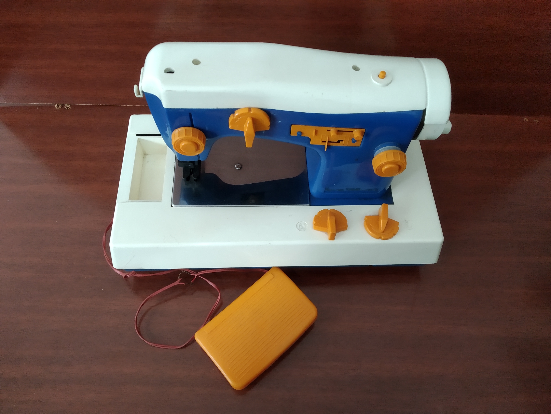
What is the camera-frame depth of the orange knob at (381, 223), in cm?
35.9
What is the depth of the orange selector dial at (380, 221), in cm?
35.9
